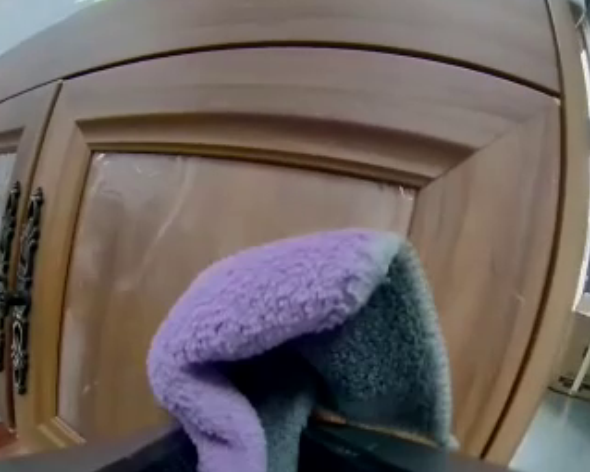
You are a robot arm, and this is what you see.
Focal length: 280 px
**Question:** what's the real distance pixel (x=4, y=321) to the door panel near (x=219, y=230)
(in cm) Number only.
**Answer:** 18.4

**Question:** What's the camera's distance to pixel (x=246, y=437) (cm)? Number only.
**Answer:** 6.0

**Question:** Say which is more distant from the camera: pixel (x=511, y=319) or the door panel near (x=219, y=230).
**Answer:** door panel near (x=219, y=230)

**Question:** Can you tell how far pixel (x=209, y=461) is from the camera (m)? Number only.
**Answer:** 0.057

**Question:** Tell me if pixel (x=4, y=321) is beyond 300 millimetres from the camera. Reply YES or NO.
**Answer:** NO

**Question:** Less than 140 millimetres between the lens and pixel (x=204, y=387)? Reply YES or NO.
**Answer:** YES

